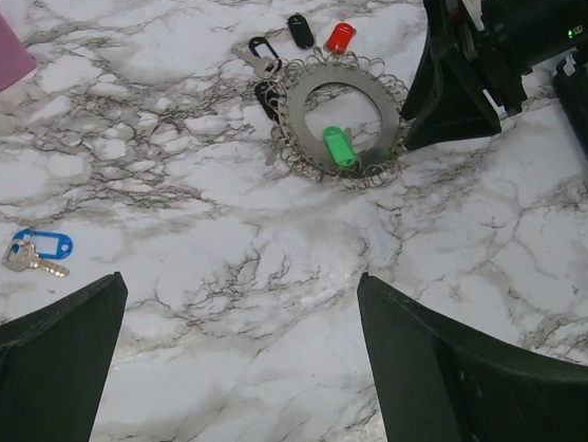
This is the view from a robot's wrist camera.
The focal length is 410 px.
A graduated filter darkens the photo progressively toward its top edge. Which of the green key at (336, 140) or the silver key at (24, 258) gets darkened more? the green key
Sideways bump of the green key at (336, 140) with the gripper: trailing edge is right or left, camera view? left
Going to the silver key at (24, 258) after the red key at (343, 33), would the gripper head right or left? left
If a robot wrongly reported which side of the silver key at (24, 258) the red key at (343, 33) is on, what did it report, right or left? left
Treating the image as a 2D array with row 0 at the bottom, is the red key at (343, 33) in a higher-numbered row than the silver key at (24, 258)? yes
